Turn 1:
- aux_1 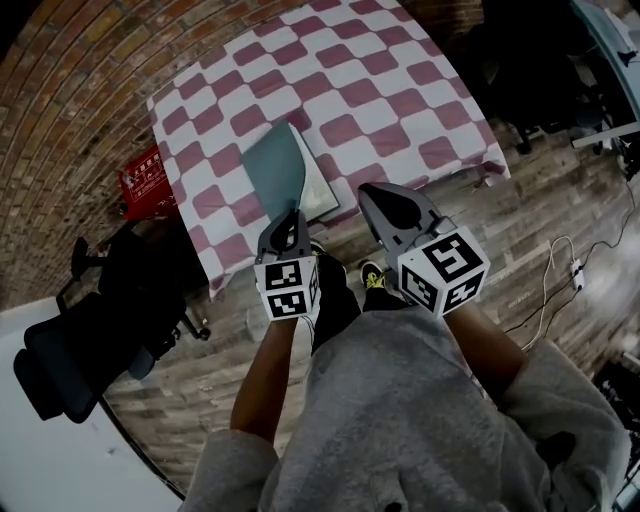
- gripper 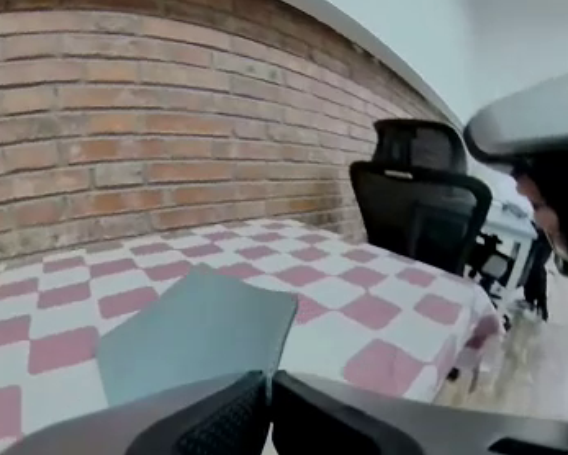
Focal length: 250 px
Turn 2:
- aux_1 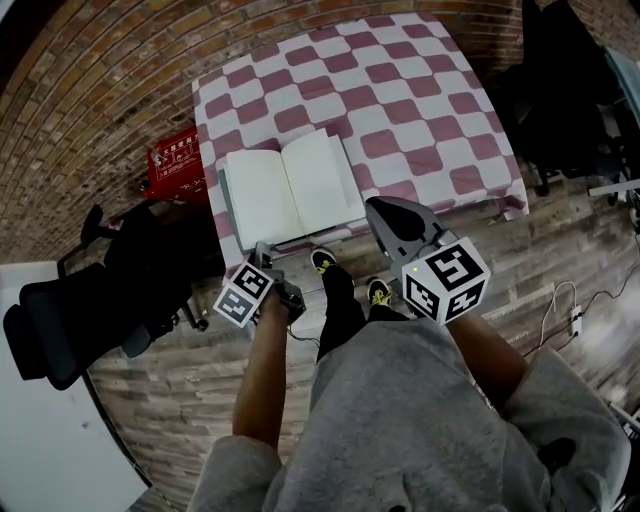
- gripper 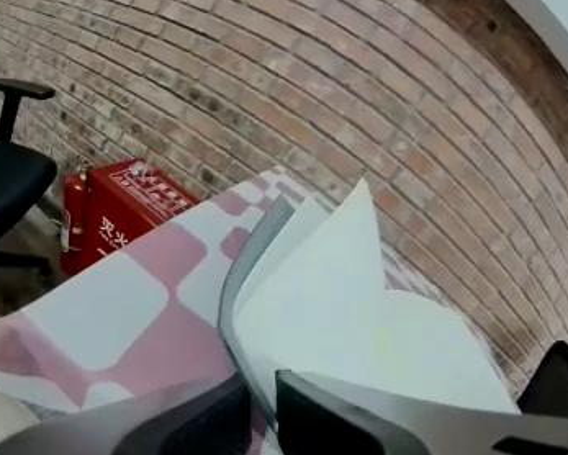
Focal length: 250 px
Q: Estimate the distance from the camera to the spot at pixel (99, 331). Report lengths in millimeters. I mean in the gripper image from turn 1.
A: 224 mm
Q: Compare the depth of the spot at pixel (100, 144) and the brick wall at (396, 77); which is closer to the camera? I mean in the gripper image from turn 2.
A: the brick wall at (396, 77)
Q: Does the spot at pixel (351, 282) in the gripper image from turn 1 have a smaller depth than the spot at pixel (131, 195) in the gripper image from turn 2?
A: yes
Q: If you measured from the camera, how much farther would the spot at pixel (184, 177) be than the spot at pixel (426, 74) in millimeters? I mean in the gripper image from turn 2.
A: 188 mm
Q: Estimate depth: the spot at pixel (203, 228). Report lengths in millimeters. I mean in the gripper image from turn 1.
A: 651 mm
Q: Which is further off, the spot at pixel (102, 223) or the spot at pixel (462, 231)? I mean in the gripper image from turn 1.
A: the spot at pixel (462, 231)
